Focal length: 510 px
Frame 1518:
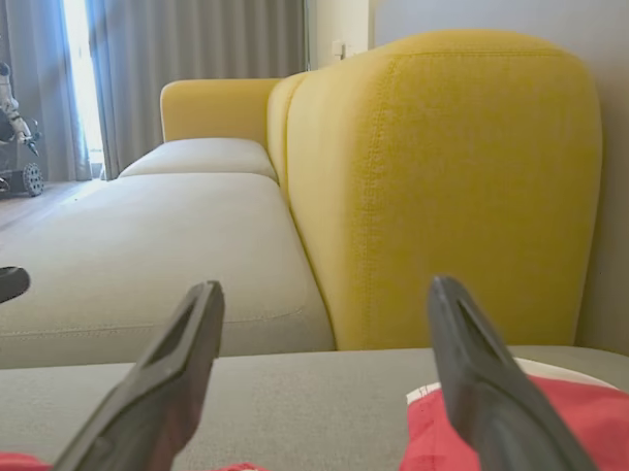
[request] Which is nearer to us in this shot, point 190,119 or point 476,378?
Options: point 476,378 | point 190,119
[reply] point 476,378
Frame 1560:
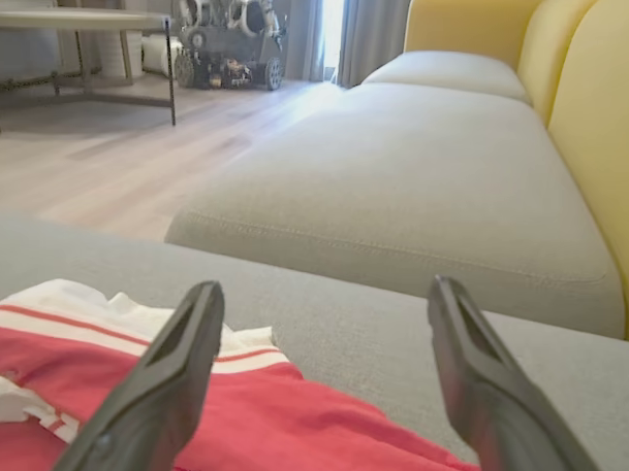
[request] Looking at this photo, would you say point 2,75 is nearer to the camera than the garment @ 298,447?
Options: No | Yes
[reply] No
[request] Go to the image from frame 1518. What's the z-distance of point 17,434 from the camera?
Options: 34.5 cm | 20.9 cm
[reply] 34.5 cm
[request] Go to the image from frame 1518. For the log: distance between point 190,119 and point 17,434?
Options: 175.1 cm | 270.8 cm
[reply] 270.8 cm
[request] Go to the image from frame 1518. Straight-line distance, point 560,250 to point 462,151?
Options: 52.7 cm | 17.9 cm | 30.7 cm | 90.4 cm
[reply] 17.9 cm
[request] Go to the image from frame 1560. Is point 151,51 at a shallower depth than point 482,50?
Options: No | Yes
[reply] No
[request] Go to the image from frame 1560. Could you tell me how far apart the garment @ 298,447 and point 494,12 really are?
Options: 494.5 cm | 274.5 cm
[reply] 274.5 cm
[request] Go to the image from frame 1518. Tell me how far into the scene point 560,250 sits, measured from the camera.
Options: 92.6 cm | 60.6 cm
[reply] 60.6 cm
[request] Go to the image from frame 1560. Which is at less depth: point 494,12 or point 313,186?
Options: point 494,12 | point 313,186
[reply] point 313,186
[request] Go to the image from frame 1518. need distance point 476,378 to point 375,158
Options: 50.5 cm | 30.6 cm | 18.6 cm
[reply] 50.5 cm
